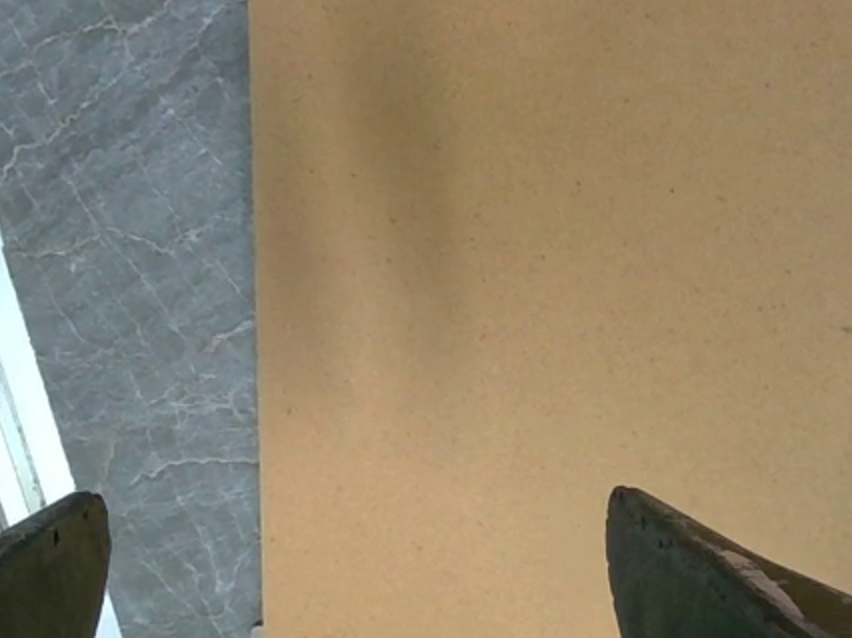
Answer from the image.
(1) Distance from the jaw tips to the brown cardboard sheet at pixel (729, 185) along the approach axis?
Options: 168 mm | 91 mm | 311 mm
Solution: 91 mm
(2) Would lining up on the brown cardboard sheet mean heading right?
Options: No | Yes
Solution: Yes
